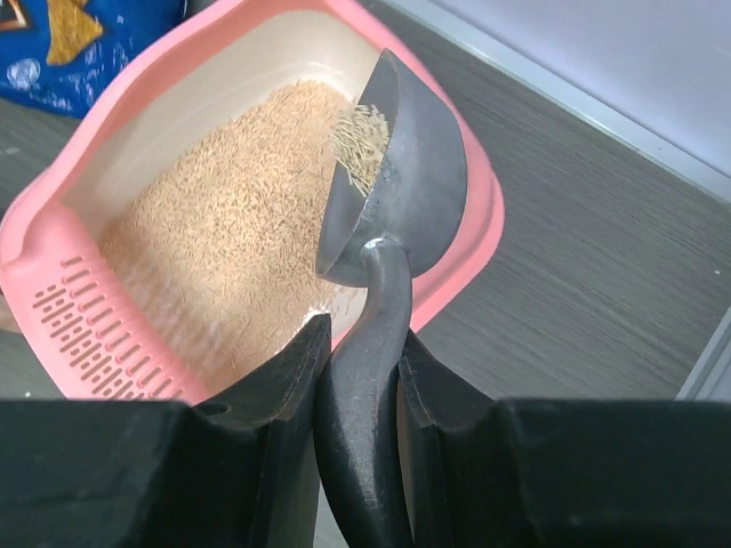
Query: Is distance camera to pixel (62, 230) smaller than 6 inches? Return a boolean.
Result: false
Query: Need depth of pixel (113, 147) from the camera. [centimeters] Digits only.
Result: 36.3
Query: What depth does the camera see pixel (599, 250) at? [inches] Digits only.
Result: 16.6
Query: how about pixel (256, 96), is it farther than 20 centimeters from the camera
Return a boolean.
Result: true
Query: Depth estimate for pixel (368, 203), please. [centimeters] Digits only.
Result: 14.4
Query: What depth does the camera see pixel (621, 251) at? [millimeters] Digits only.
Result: 422
